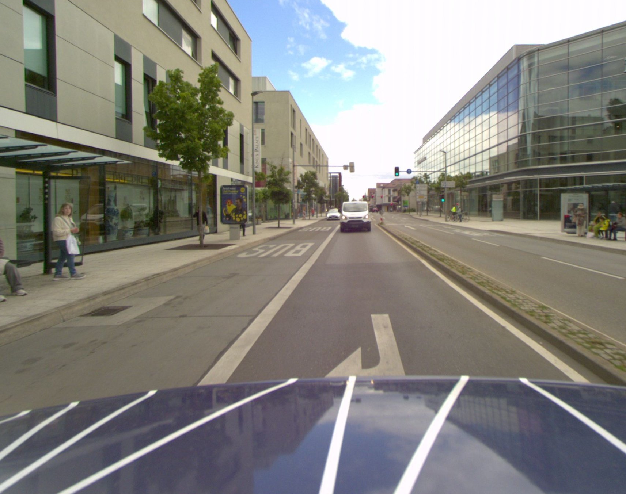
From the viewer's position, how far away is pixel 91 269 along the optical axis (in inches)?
375

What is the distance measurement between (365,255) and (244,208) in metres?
7.10

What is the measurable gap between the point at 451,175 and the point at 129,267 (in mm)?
36832

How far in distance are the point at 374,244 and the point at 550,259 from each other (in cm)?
592

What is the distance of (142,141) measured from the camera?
44.9 ft

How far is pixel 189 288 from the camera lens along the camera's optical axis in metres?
7.76

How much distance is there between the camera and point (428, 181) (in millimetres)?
56530

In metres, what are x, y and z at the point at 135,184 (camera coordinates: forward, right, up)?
(14.21, -7.04, 2.58)

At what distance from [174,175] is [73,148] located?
5.69m

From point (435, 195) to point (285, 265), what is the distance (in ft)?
209

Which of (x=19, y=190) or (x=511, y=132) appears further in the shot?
(x=511, y=132)

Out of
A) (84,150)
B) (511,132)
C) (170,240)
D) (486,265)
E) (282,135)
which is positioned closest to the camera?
(486,265)

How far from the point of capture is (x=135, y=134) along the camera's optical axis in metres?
13.3

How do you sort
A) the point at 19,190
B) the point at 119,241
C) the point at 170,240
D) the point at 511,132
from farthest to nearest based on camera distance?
the point at 511,132 > the point at 170,240 > the point at 119,241 > the point at 19,190

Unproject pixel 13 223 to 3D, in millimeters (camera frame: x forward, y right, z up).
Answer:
(9253, -7335, 642)

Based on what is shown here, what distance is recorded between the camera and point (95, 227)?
1200cm

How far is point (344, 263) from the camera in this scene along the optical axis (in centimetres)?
1016

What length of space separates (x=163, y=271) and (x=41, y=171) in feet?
10.6

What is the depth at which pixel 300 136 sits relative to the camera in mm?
47995

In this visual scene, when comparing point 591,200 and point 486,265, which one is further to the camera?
point 591,200

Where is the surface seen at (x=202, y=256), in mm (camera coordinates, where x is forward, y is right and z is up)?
(11413, -3485, -265)

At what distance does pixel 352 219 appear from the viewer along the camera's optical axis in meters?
20.5

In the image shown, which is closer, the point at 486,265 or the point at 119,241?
the point at 486,265
